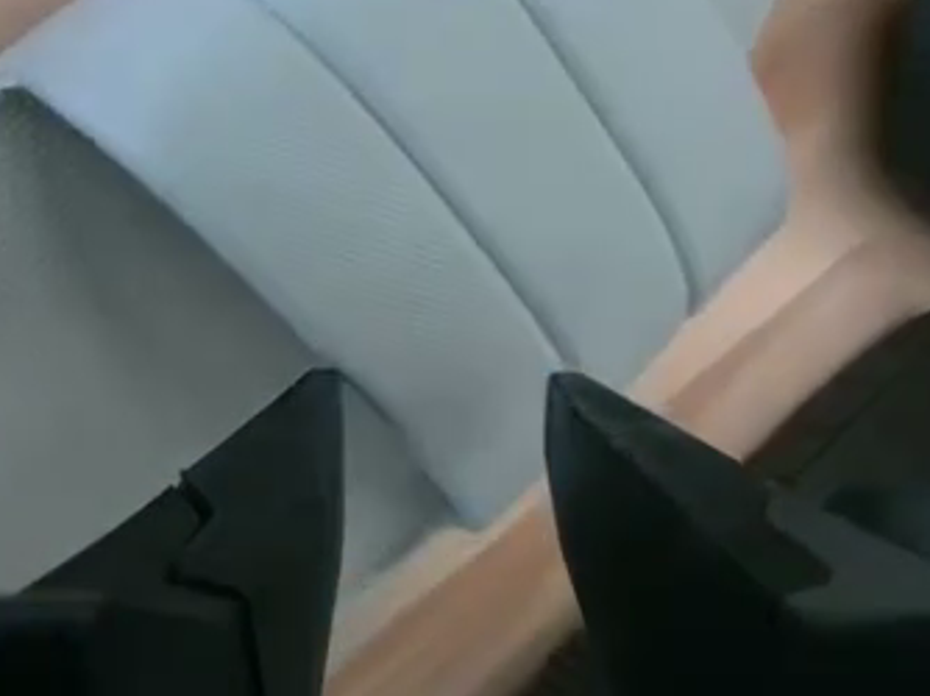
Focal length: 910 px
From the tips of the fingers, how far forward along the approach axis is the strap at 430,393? 1.6 cm.
